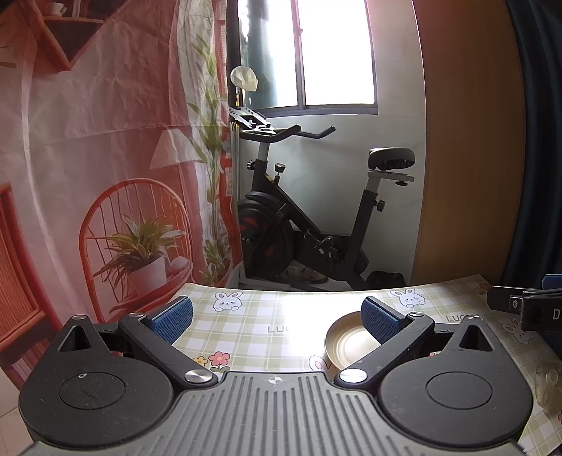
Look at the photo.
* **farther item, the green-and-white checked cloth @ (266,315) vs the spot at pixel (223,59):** spot at pixel (223,59)
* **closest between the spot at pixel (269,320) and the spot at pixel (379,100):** spot at pixel (269,320)
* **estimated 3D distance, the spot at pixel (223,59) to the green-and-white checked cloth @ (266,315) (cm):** 112.7
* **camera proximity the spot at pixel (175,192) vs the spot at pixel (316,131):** spot at pixel (175,192)
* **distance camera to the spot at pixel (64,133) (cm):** 42.3
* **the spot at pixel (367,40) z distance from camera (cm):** 117.1
